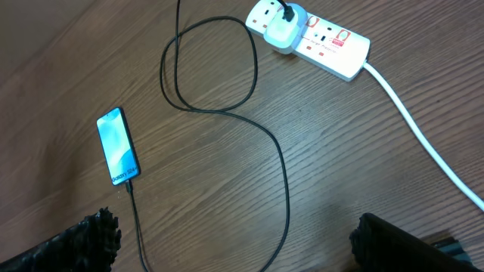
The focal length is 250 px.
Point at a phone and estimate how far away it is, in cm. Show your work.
Position in the image: (119, 154)
Endpoints: (108, 113), (127, 179)
Apparent size = sqrt((127 - 108)^2 + (179 - 113)^2) = 69 px
Real size ≈ 15.3 cm
Distance = focal length * real size / apparent size = 250 * 15.3 / 69 = 55.4 cm
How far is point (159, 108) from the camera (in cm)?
50.1
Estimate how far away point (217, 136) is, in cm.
45.1
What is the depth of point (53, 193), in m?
0.587
